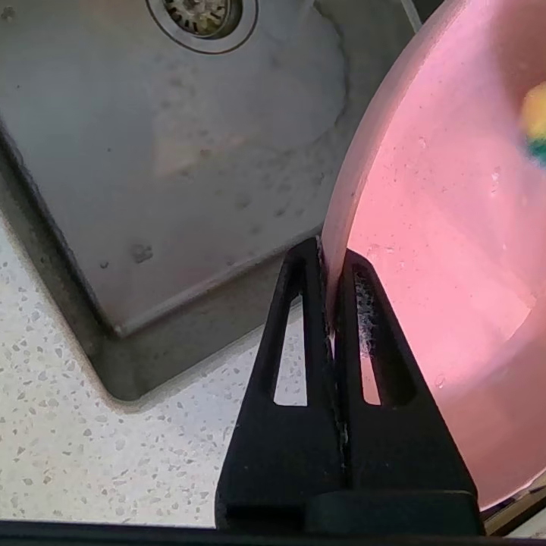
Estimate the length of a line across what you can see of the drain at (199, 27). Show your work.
Physical size ≈ 10.3 cm
Opposite edges: (159, 27), (254, 27)
Size in the image = 254 - 159 = 95 px
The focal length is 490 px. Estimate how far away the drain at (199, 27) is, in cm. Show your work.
Depth = focal length × physical size / size in the image = 490 × 10.3 / 95 = 53.1 cm
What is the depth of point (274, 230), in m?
0.52
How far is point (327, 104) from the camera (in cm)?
55.9
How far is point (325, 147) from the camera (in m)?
0.55
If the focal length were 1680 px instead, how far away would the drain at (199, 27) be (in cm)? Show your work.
Depth = focal length × physical size / size in the image = 1680 × 10.3 / 95 = 182.1 cm
